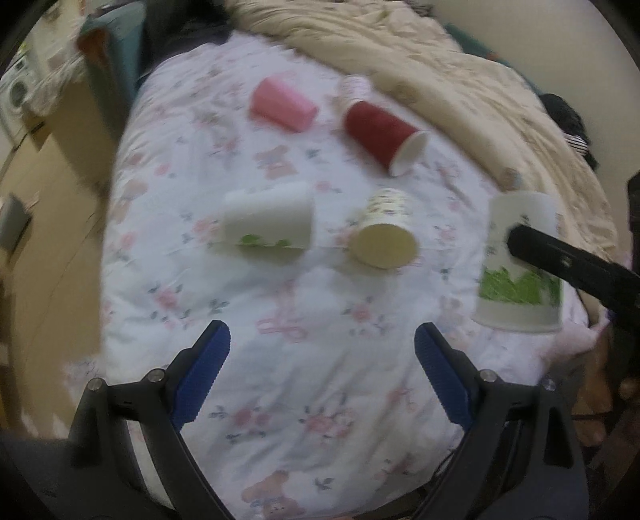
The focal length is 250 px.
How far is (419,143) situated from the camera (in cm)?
32.5

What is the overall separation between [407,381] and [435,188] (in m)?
0.299

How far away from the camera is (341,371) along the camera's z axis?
0.217 metres

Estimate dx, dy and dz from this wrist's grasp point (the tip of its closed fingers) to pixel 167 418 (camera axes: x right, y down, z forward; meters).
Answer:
(-0.045, 0.012, -0.081)

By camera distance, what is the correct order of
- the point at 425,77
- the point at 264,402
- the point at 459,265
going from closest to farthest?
1. the point at 264,402
2. the point at 459,265
3. the point at 425,77

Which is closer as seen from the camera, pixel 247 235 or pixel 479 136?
pixel 247 235

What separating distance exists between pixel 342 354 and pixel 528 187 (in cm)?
48.7

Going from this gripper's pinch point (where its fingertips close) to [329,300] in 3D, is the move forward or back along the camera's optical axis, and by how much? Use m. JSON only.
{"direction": "forward", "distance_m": 0.119}

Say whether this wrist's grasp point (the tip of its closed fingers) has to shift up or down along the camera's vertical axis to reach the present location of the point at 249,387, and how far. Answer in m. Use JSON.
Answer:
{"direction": "down", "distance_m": 0.080}

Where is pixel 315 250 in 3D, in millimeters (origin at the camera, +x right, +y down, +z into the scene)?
(-6, -7, 266)

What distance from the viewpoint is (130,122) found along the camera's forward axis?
271mm

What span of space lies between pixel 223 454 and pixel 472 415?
204mm

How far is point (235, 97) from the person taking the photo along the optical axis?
0.346m

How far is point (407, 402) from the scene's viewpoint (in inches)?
8.38

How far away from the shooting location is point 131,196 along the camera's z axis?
8.56 inches

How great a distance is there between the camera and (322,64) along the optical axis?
0.472 metres

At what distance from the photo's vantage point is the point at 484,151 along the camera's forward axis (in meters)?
0.382

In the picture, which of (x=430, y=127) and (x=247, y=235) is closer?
(x=247, y=235)

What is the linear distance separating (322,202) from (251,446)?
276mm

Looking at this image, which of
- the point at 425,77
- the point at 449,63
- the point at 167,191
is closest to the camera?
the point at 167,191

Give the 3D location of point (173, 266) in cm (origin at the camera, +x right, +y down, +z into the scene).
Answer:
(-14.9, 1.0, 21.7)

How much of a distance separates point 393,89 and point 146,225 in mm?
519

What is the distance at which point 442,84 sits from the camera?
426 millimetres

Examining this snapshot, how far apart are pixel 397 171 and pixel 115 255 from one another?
0.387m

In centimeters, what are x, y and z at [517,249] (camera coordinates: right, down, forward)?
(10.5, -0.4, 10.2)

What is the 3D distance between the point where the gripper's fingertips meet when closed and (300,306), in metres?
0.112

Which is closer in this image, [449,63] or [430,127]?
[430,127]
